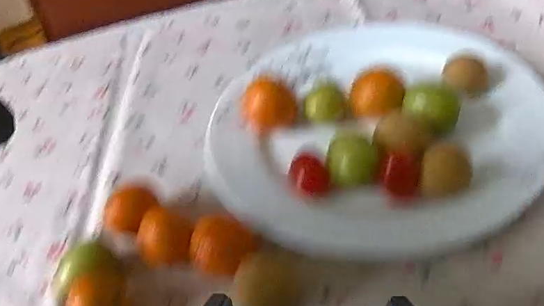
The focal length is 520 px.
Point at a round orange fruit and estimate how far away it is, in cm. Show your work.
Position in the image: (376, 89)
Edges: (349, 101), (403, 83)
Size in pixels = √((403 − 349)² + (101 − 83)²) = 57 px
Physical size ≈ 3.4 cm
Depth = focal length × physical size / size in pixels = 520 × 3.4 / 57 = 31.0 cm
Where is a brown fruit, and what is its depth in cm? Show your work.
Position in the image: (446, 165)
Edges: (445, 142), (445, 196)
Size in pixels = 196 − 142 = 54 px
Physical size ≈ 2.7 cm
Depth = focal length × physical size / size in pixels = 520 × 2.7 / 54 = 26.0 cm
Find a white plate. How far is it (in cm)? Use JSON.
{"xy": [508, 130], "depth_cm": 28.5}
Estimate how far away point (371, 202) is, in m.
0.265
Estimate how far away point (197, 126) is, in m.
0.339
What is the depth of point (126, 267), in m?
0.263
